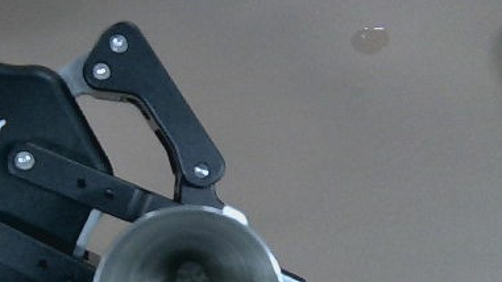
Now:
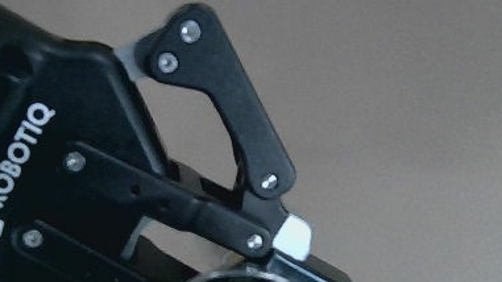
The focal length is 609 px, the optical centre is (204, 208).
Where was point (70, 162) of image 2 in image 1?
[21, 160]
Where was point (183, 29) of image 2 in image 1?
[113, 42]
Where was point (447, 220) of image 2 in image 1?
[389, 267]
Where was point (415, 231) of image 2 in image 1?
[362, 280]
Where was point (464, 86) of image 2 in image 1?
[380, 145]
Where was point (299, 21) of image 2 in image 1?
[228, 106]
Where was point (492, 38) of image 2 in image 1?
[396, 104]
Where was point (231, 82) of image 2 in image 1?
[159, 81]
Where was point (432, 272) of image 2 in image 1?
out of view
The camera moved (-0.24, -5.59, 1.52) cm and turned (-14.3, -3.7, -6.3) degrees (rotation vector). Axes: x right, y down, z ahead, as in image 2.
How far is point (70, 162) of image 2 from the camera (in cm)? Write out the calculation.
Same point in image 1: (21, 160)
Lens distortion: small
Corrected for the turn = (21, 160) rotated by (14.3, 3.7, 6.3) degrees = (69, -16)
Shift in y = -16 - 162 = -178 px
Pixels from centre = -16 - 208 = -224 px
Depth = (focal length × move down - pixels from centre × move ahead) / shift = (609 × (-5.59) - (-224) × 1.52) / (-178) = (-3404.31 - (-340.48)) / (-178) = -3063.83 / (-178) = 17.2 cm
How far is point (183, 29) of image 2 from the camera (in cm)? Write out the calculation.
Same point in image 1: (113, 42)
Lens distortion: small
Corrected for the turn = (113, 42) rotated by (14.3, 3.7, 6.3) degrees = (175, -143)
Shift in y = -143 - 29 = -172 px
Pixels from centre = -143 - 208 = -351 px
Depth = (focal length × move down - pixels from centre × move ahead) / shift = (609 × (-5.59) - (-351) × 1.52) / (-172) = (-3404.31 - (-533.52)) / (-172) = -2870.79 / (-172) = 16.7 cm
